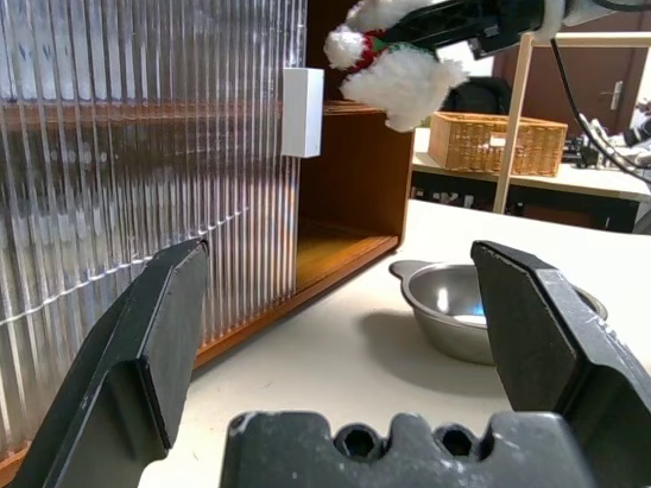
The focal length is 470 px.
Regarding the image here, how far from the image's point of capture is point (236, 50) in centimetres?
27.7

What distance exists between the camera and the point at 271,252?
0.348 meters

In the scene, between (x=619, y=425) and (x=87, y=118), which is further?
(x=87, y=118)

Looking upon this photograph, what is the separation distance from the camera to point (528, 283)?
0.283ft

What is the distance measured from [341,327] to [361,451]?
0.314 meters

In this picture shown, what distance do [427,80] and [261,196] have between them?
0.150m

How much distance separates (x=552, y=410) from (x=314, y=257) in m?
0.408

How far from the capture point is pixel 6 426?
0.207 meters

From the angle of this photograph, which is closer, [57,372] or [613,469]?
[613,469]

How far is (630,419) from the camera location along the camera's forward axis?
0.066 meters

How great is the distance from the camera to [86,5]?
0.650 feet

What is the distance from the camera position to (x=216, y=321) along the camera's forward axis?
31.7 cm

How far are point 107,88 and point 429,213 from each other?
595mm

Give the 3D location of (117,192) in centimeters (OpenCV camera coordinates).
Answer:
(-10.4, -2.5, 22.8)

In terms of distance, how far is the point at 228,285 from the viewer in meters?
0.318

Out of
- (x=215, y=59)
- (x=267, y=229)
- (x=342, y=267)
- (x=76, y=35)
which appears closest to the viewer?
(x=76, y=35)

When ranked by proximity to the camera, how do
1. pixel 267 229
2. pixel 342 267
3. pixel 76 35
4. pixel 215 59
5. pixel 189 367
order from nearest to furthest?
pixel 189 367, pixel 76 35, pixel 215 59, pixel 267 229, pixel 342 267

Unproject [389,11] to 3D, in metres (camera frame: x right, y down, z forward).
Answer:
(0.047, -0.172, 0.339)

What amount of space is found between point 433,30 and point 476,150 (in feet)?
2.744

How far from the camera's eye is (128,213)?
0.236 meters

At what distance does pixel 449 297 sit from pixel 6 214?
32.8cm

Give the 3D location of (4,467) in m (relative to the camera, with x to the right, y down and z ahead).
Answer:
(-0.145, 0.101, 0.206)

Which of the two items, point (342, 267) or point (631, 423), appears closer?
point (631, 423)
